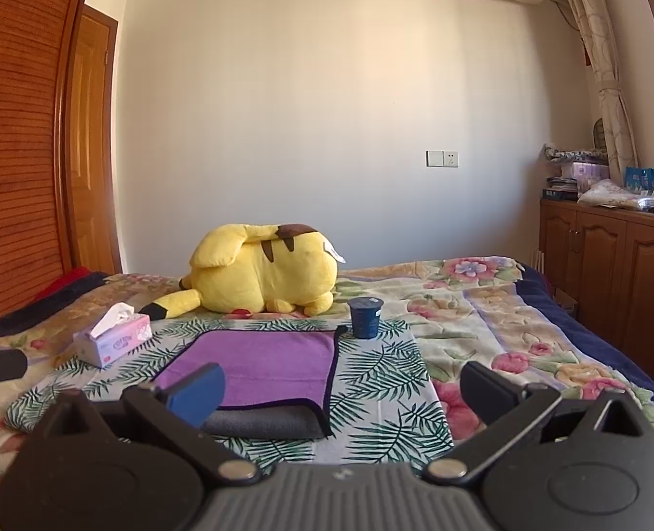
Where along the depth axis is the surface at [348, 206], counting from the camera? A rough figure will do. Don't use digits.
Answer: One hundred eighty-one centimetres.
Where along the depth axis is the surface at [436, 348], counting from the camera? A rough figure will do. Don't use digits.
Answer: Sixty-three centimetres.
Where along the depth axis is the surface at [163, 223], counting from the camera? A rough figure will do. Don't use digits.
Answer: One hundred ninety-two centimetres.
Where along the depth axis is the surface at [213, 282], counting from the camera? A rough figure will do. Don't use digits.
Answer: Eighty-three centimetres.
Where along the depth axis is the surface at [87, 148], counting from the camera? A rough figure will do. Don't use digits.
Answer: One hundred fifty-nine centimetres.
Where along the depth axis is the surface at [370, 233], counting from the camera? A rough figure will do. Don't use digits.
Answer: One hundred eighty-three centimetres.
Compute the depth of the surface at [277, 108] in camera coordinates. A rough figure will do. Don't use digits.
Answer: One hundred seventy-three centimetres.
How far do you reckon the surface at [213, 282] is from the surface at [87, 148]? A rough figure will do. Don't use digits.
Answer: One hundred fifty centimetres.
